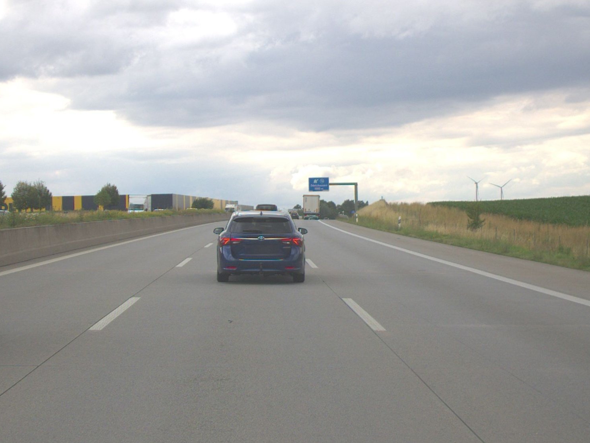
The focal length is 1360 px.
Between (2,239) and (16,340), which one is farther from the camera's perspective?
(2,239)

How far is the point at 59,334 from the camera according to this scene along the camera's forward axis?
16.1m

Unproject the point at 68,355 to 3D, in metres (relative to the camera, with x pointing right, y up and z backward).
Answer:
(-2.31, -1.36, -13.86)

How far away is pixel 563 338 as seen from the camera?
16.1 metres

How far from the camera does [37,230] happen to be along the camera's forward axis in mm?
38426

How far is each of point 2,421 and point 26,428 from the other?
14.3 inches

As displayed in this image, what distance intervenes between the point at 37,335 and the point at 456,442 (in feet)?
26.2

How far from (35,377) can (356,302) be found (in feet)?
33.8

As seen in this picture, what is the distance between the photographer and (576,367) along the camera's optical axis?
43.6ft

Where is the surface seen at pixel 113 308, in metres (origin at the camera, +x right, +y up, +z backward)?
(-2.67, -1.28, -20.00)

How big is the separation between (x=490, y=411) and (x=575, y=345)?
5183 millimetres

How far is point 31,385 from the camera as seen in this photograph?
11445 mm

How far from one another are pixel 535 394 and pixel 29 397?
13.6 ft

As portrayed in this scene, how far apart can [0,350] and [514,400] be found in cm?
585

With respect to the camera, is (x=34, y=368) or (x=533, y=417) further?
(x=34, y=368)

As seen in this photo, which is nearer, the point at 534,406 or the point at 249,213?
the point at 534,406

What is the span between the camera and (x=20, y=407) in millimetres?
10270

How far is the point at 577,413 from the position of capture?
10.5 metres

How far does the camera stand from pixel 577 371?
42.3 ft

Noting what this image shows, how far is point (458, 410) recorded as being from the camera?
33.9ft

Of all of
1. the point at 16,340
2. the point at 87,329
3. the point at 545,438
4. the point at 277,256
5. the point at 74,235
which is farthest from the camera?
the point at 74,235

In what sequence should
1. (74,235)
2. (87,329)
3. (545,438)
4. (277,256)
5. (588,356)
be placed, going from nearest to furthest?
(545,438) → (588,356) → (87,329) → (277,256) → (74,235)

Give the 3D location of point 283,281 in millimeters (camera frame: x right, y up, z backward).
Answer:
(-233, -1205, -27635)
